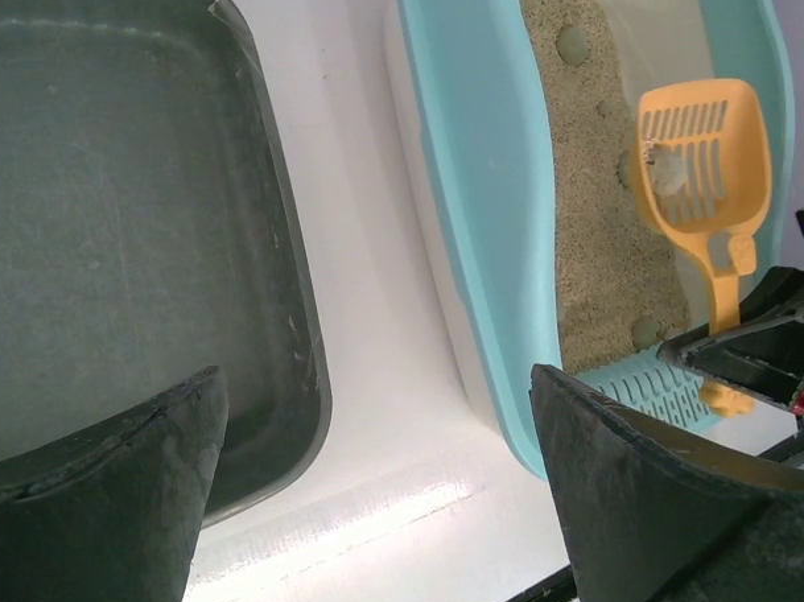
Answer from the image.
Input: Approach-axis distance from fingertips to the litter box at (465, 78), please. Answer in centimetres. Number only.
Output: 24.8
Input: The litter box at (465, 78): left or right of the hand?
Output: right
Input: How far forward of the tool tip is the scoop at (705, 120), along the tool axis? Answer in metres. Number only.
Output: 0.255
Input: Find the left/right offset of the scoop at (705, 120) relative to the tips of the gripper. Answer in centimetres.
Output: right by 23.2
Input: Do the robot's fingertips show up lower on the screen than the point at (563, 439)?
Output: no
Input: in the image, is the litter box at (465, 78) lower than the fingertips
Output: no
